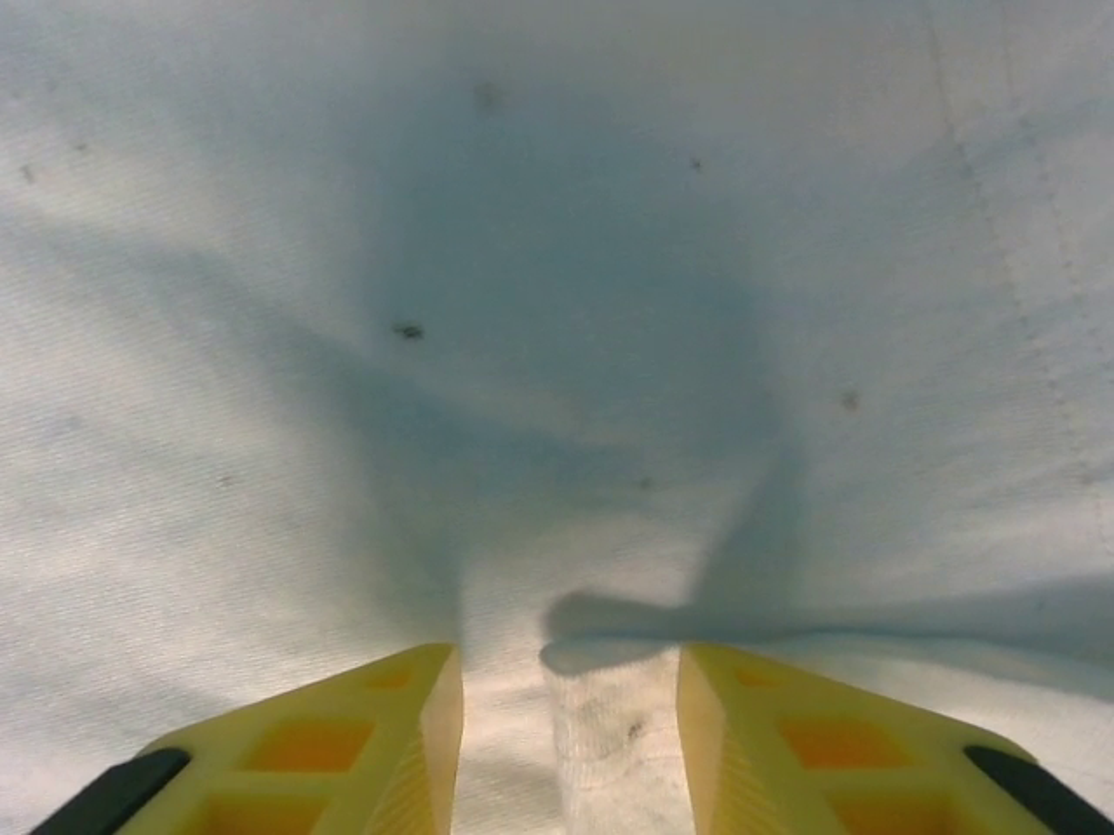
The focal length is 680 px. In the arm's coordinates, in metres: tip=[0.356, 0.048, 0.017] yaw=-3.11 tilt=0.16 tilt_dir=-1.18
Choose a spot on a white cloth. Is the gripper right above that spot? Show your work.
White cloth: at (509, 329)
Going straight down, the gripper lands at: (572, 645)
Offset right in the picture ≈ -0.008 m
Offset up in the picture ≈ 0.047 m
Picture right, in the arm's axes = (cos(yaw), sin(yaw)) = (cos(-3.11), sin(-3.11)) = (-1.000, -0.032)
Picture up, in the arm's axes = (-sin(yaw), cos(yaw)) = (0.032, -1.000)
Move = offset right × picture right + offset up × picture up = -0.008 × (-1.000, -0.032) + 0.047 × (0.032, -1.000) = (0.010, -0.047) m
New position = tip + move = (0.356, 0.048) + (0.010, -0.047) = (0.366, 0.001) m
Distance to move = √(0.010² + (-0.047)²) = 0.048 m
Lined up (within 0.02 m)? 0.048 ≥ 0.02, so no
